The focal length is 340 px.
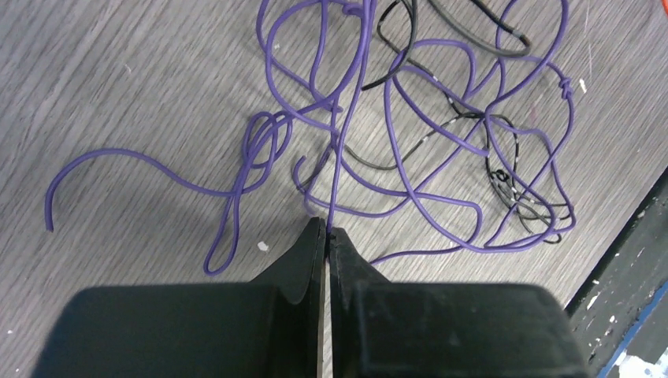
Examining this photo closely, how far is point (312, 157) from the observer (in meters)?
0.14

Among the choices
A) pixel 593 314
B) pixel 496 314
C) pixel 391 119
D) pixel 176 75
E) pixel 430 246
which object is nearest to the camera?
pixel 496 314

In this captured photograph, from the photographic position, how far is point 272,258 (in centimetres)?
15.0

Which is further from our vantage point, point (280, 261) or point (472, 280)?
point (472, 280)

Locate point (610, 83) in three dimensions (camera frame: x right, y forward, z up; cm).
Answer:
(15.3, 18.6, 5.9)

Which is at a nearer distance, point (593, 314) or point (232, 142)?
point (232, 142)

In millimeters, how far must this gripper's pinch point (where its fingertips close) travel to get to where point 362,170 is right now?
32

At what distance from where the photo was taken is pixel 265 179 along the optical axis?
139 millimetres

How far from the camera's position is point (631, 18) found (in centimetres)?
18.0

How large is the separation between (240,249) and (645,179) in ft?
0.81

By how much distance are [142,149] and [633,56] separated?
25.2 cm

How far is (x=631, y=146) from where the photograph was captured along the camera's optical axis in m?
0.20

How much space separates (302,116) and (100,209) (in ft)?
0.27

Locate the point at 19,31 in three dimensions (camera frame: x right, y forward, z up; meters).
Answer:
(-0.100, 0.107, 0.050)

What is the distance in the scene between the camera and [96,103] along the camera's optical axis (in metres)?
0.12

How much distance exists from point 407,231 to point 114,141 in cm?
13.0

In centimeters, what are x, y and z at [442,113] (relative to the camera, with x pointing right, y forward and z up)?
(5.1, 15.9, 3.6)

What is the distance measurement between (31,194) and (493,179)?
0.20 meters

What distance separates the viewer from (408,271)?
17.3 centimetres

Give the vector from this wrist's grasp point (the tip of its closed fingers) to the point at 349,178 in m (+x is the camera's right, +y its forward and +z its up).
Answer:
(0.010, 0.003, 0.024)

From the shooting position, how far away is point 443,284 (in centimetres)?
3.5

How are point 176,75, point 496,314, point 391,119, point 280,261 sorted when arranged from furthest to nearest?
point 391,119 → point 176,75 → point 280,261 → point 496,314

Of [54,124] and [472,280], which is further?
[472,280]

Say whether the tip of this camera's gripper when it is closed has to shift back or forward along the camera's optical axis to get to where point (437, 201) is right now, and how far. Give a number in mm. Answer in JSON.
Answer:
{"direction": "forward", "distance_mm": 20}

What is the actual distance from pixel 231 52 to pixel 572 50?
169mm

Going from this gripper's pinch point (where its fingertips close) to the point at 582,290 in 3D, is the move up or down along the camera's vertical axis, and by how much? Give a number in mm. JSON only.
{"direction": "down", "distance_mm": 48}

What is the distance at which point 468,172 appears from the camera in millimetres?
171
